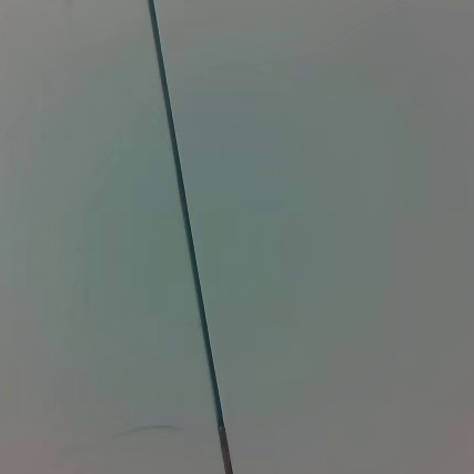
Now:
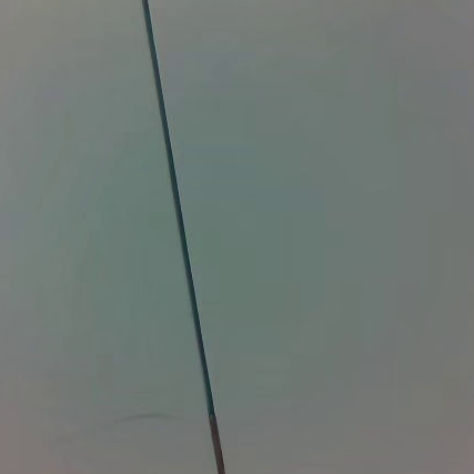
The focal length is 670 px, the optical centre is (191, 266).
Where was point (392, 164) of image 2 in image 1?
[384, 152]
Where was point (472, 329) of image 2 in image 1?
[464, 318]
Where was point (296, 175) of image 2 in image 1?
[287, 164]
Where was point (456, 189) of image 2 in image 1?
[448, 177]
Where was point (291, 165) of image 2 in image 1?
[282, 154]
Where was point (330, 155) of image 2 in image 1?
[321, 144]
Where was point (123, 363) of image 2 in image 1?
[113, 354]
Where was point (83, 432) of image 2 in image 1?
[73, 424]
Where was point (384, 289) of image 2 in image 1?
[376, 278]
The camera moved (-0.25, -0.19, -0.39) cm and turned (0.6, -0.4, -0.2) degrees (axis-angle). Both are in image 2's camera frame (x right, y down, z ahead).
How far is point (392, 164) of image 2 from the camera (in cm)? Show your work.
Match in image 1: (384, 152)
Lens distortion: small
Without the rotation = (384, 152) rotated by (-0.6, 0.4, 0.2) degrees = (389, 160)
Disparity in y = 160 - 164 = -4 px, too small to triangulate
Depth by eye ~ 36.8 cm
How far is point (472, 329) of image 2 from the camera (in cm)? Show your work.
Match in image 1: (464, 318)
Lens distortion: small
Without the rotation = (464, 318) rotated by (-0.6, 0.4, 0.2) degrees = (470, 326)
Disparity in y = 326 - 329 = -3 px, too small to triangulate
Depth by eye ~ 35.6 cm
